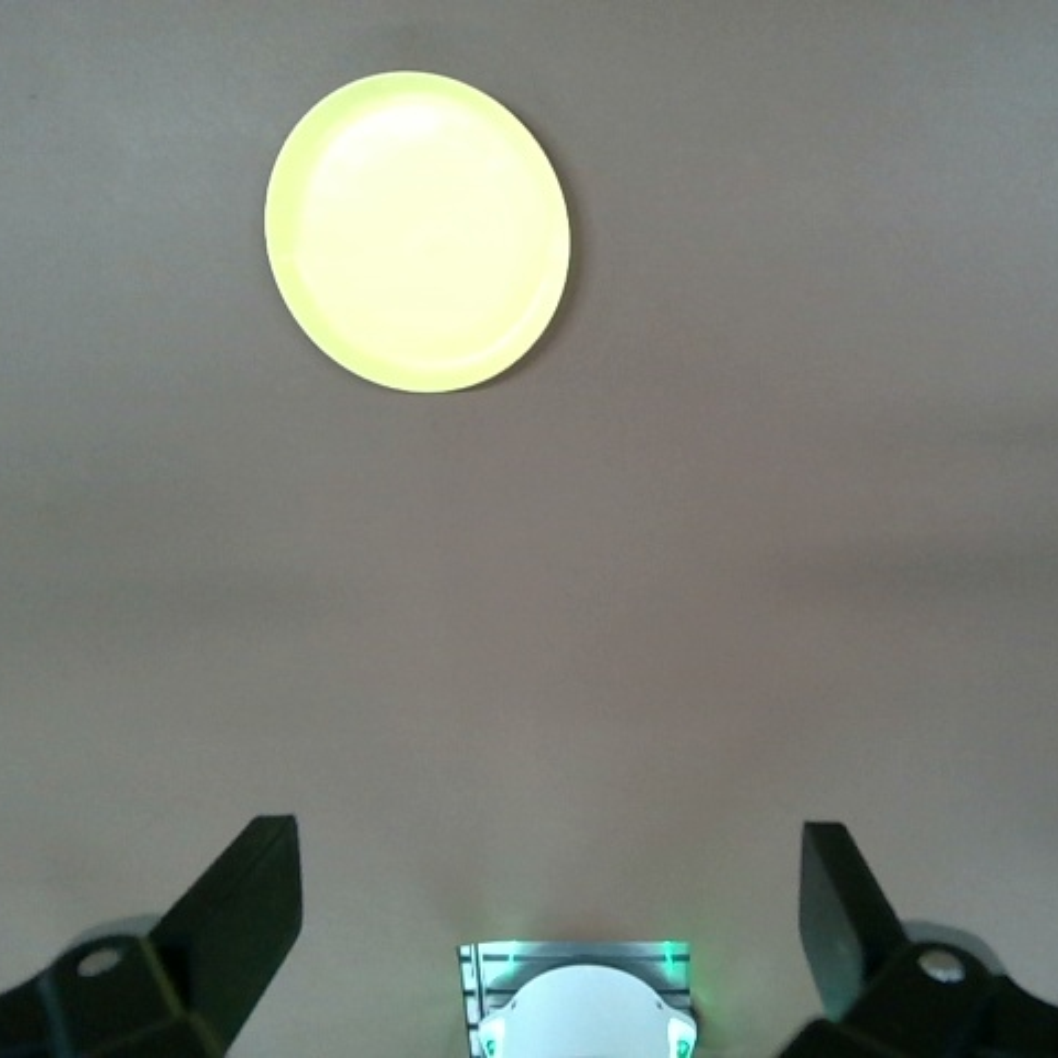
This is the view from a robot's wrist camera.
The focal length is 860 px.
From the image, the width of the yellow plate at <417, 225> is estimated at 7 in.
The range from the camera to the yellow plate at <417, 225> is 21 in.
